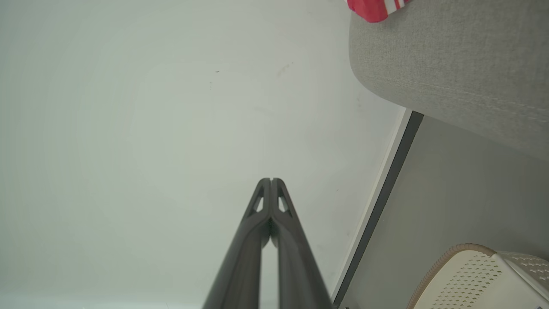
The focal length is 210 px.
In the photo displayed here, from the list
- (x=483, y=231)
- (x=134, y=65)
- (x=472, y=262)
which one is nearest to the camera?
(x=472, y=262)

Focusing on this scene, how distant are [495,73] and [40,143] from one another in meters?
0.93

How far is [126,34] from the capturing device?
0.47 metres

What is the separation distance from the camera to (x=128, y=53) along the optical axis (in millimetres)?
491

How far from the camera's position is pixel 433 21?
0.593 feet

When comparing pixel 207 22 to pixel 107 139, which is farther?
pixel 107 139

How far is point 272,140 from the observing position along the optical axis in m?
0.62

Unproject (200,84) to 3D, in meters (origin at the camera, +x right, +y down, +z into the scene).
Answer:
(-0.185, -0.225, 0.537)

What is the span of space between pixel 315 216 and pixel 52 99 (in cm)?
85.0

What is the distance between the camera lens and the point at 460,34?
0.16 m

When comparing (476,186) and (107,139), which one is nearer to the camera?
(476,186)

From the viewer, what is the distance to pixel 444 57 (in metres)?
0.18

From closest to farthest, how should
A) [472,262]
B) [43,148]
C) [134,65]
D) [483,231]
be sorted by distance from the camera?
1. [472,262]
2. [483,231]
3. [134,65]
4. [43,148]

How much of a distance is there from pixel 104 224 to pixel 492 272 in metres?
1.06

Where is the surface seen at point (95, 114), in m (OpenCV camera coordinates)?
(-0.476, -0.154, 0.551)

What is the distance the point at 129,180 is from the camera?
2.139 ft

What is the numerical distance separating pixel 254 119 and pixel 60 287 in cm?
112.2

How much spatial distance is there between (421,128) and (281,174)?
17.75 inches

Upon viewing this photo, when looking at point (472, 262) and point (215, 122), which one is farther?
point (215, 122)

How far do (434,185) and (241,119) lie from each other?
22.46 inches

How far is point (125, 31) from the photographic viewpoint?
0.47 metres

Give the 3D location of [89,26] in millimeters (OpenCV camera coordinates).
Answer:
(-420, -335, 457)

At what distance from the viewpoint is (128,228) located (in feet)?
2.43
